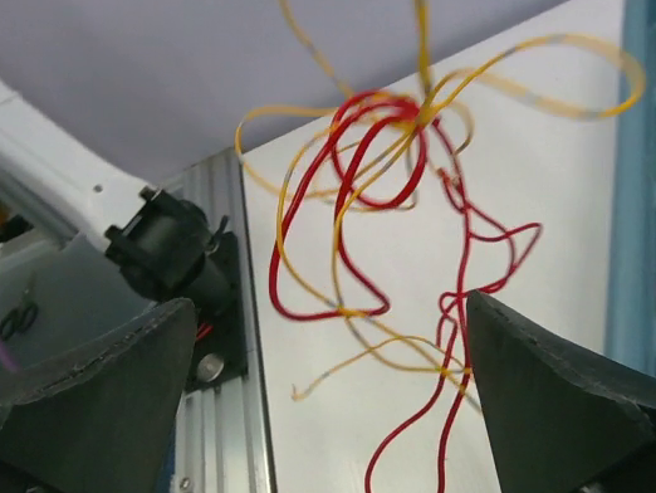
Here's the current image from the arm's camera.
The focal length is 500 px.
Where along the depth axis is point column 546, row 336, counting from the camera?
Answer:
Roughly 10.3 cm from the viewpoint.
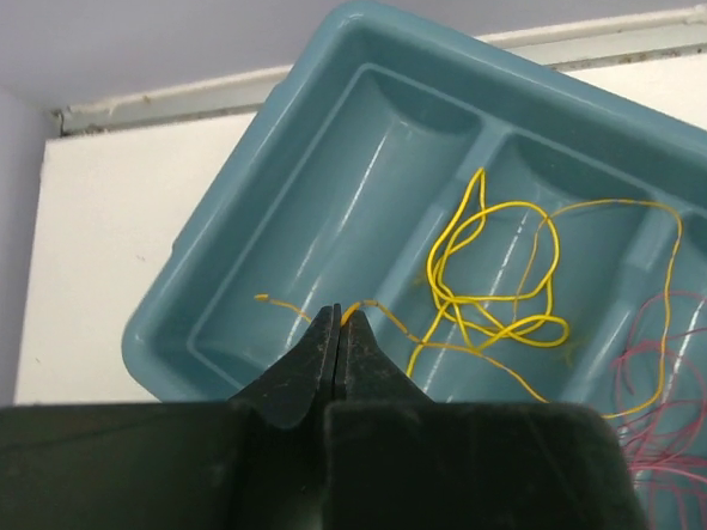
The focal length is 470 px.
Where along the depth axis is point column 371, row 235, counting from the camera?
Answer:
Roughly 36.8 cm from the viewpoint.
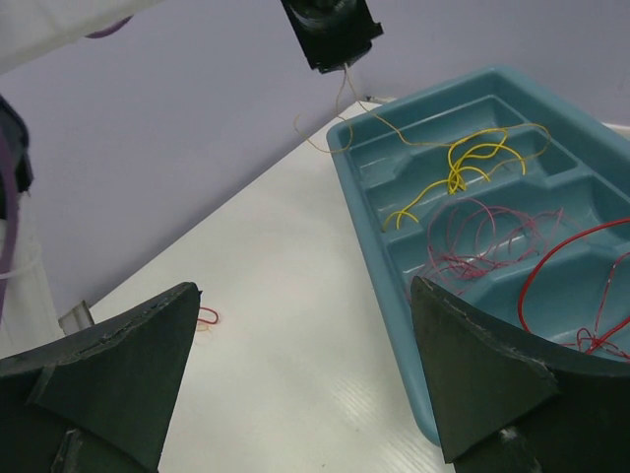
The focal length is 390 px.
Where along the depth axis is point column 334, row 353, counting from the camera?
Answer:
Roughly 44.9 cm from the viewpoint.
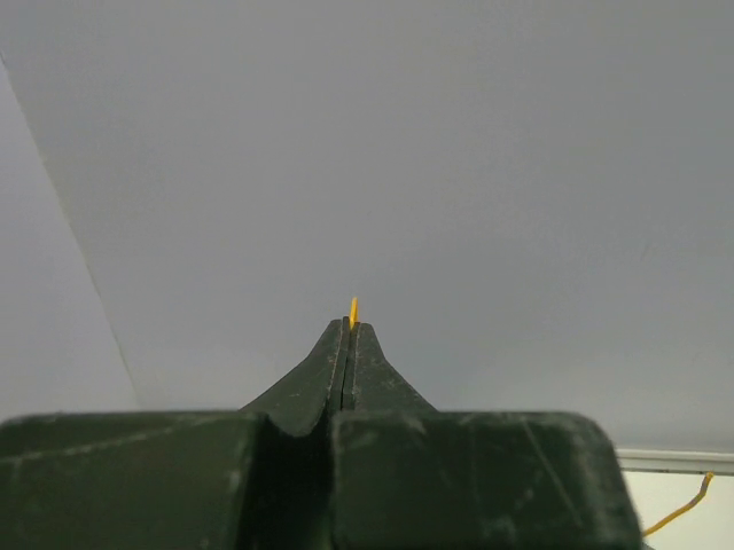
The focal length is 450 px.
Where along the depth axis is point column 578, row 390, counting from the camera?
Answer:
Roughly 61.0 cm from the viewpoint.
